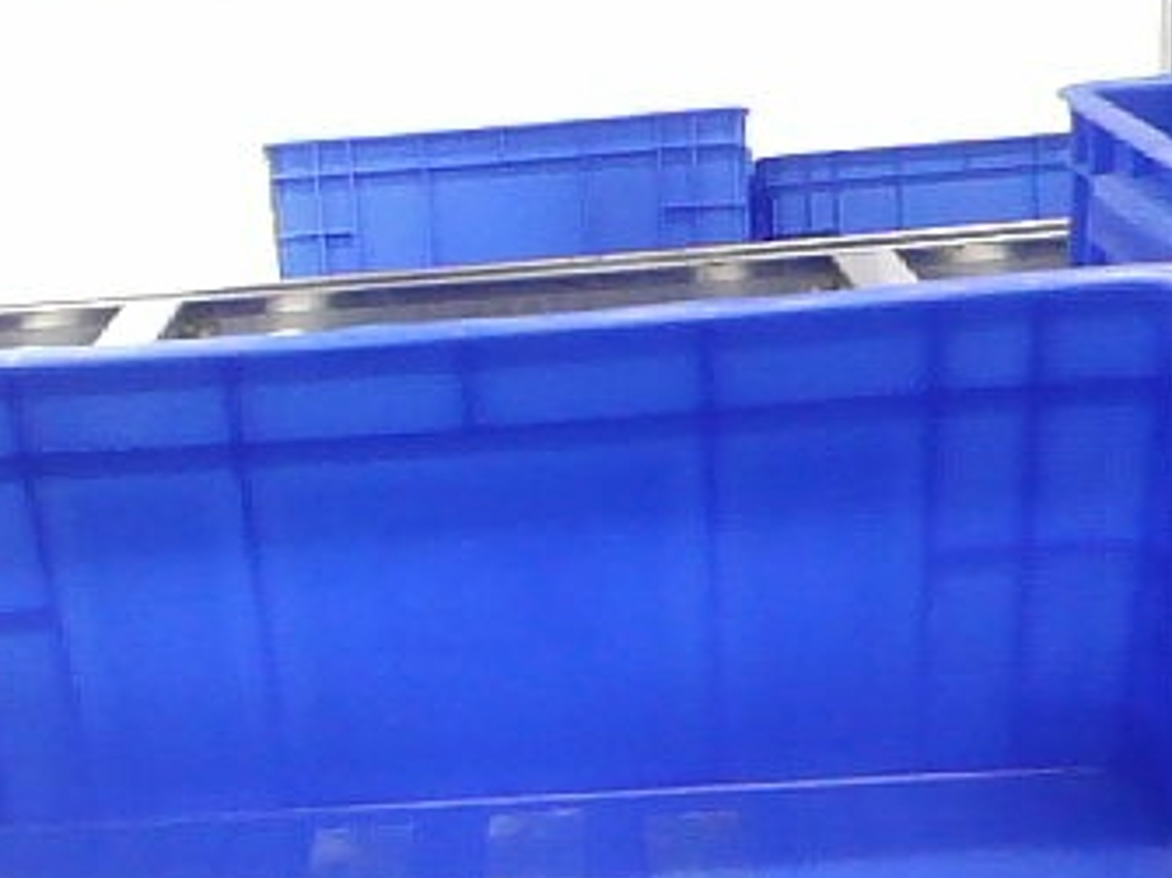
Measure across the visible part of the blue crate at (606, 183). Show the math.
Real size ≈ 42.8 cm
Edges: (275, 211), (746, 175)
Apparent size = √((746 - 275)² + (211 - 175)²) = 472 px
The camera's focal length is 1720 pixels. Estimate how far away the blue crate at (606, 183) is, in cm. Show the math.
Distance from the camera = focal length · real size / apparent size = 1720 · 42.8 / 472 = 156.0 cm
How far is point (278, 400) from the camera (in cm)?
50.6
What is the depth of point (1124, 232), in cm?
69.6
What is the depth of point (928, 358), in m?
0.496
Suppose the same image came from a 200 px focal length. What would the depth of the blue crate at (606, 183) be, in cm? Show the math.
Distance from the camera = focal length · real size / apparent size = 200 · 42.8 / 472 = 18.1 cm
